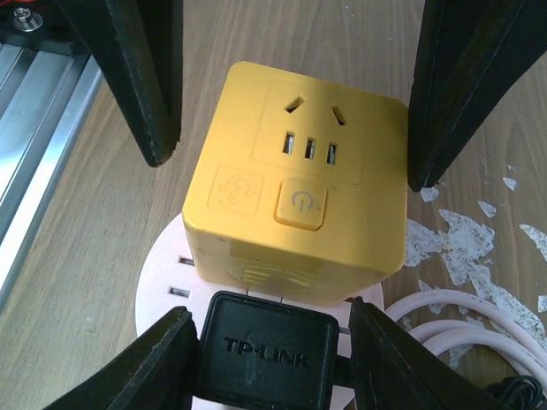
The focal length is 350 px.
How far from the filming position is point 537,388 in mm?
152

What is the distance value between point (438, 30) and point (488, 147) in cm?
15.5

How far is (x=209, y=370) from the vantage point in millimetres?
83

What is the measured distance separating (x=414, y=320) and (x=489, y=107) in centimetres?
12.4

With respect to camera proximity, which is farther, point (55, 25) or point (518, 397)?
point (55, 25)

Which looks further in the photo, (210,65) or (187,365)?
(210,65)

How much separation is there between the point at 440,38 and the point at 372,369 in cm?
9.0

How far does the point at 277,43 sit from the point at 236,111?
0.158 metres

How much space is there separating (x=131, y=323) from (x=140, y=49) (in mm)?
121

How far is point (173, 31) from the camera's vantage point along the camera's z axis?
101mm

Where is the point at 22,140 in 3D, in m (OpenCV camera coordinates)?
(-0.135, -0.035, 0.184)

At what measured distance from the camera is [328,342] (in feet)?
0.285

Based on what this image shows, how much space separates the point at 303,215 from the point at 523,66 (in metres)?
0.056

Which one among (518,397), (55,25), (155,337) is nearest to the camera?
(155,337)

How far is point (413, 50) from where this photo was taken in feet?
0.815

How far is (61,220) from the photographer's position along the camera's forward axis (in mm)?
169

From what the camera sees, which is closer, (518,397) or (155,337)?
(155,337)

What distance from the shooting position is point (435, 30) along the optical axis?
9.8 centimetres

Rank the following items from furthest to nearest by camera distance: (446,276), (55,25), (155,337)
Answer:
1. (55,25)
2. (446,276)
3. (155,337)

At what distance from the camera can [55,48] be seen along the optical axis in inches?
8.08

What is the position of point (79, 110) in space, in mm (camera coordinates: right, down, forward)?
(-110, -54, 195)

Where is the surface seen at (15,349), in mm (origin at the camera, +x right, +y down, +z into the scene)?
(-110, 61, 145)

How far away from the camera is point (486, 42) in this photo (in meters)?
0.070
